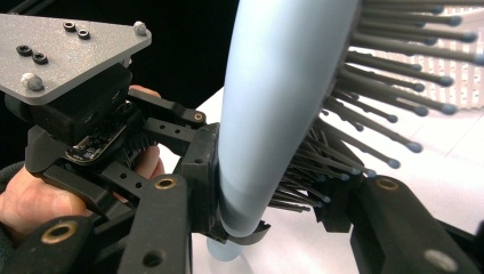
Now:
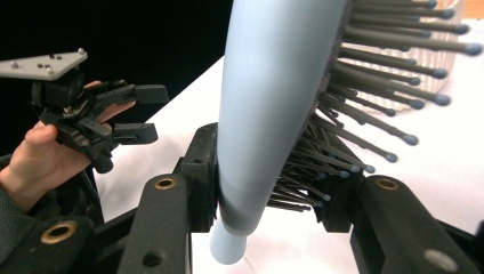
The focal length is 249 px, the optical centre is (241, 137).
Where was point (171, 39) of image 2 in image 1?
[203, 45]
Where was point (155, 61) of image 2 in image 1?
[187, 66]
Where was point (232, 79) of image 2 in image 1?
moved
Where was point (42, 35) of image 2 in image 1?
hidden
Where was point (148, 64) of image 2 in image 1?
[180, 69]
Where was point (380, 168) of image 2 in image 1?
[470, 176]
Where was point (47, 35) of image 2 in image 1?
hidden
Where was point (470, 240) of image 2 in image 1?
on the gripper
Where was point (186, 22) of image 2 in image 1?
[218, 28]
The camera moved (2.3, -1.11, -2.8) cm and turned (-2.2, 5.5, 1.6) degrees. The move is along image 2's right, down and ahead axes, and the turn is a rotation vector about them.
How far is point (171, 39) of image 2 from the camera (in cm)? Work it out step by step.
In image 1: (203, 45)
Lens distortion: small
Corrected for the turn = (203, 45) rotated by (2.2, -5.5, -1.6) degrees = (175, 33)
Disparity in y = 33 - 39 = -6 px, too small to triangulate
Depth by eye: about 106.3 cm
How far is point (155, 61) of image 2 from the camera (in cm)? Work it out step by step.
In image 1: (187, 66)
Lens distortion: small
Corrected for the turn = (187, 66) rotated by (2.2, -5.5, -1.6) degrees = (158, 55)
Disparity in y = 55 - 61 = -6 px, too small to triangulate
Depth by eye: about 105.3 cm
